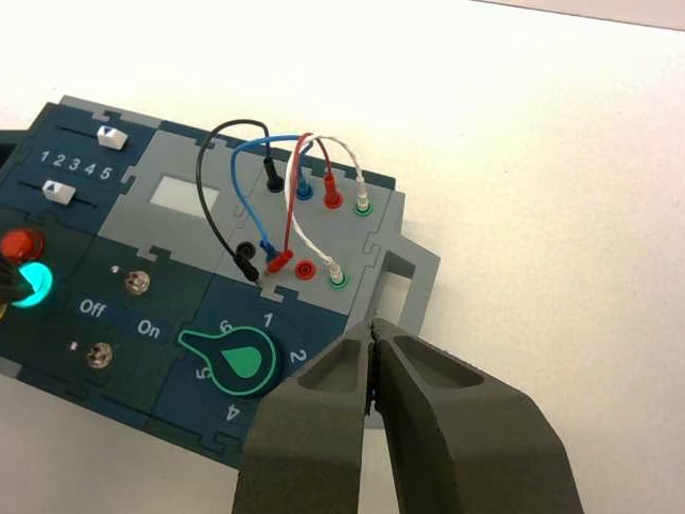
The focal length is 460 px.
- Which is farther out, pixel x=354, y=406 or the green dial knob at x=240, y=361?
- The green dial knob at x=240, y=361.
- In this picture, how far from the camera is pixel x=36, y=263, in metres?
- 0.332m.
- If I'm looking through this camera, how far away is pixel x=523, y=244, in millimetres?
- 371mm.
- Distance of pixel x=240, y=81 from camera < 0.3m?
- No.
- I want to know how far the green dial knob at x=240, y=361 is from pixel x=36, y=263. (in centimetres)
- 18.0cm.
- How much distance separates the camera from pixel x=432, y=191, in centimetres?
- 39.5cm.
